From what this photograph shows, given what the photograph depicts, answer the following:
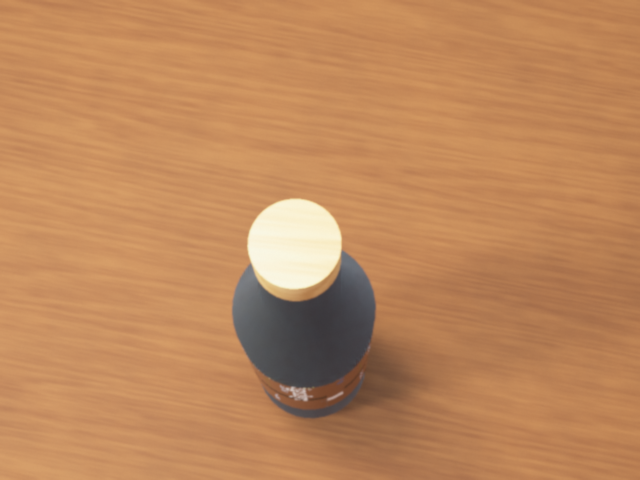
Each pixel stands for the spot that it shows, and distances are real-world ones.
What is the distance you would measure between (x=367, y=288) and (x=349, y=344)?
0.083 ft

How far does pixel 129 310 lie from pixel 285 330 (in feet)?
0.670

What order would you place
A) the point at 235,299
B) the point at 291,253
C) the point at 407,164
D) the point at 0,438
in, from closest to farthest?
1. the point at 291,253
2. the point at 235,299
3. the point at 0,438
4. the point at 407,164

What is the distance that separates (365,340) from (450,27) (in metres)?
0.271

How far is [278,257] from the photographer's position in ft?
0.990

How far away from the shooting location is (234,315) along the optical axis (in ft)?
1.273

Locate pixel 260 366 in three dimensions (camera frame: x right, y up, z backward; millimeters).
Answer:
(-24, -52, -386)

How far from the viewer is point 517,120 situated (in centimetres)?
56.5

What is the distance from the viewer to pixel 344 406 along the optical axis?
1.687 ft

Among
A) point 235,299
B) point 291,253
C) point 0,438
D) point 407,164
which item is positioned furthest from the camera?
point 407,164

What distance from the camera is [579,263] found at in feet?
1.767

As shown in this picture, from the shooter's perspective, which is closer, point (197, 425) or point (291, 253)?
point (291, 253)

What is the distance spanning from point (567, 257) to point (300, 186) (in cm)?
16.0

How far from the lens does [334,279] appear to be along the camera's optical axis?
316 millimetres

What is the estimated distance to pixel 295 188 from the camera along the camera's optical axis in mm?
555

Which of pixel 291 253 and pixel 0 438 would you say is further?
pixel 0 438

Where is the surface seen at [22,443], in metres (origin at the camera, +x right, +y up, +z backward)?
(-0.162, -0.111, -0.513)

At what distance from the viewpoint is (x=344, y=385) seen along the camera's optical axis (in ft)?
1.423

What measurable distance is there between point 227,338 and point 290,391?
0.380 ft

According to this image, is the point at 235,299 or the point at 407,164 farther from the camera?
the point at 407,164

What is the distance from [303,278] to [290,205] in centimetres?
2.5

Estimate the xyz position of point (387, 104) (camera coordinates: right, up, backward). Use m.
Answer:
(0.041, 0.082, -0.570)

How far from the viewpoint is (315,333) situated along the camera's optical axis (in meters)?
0.355
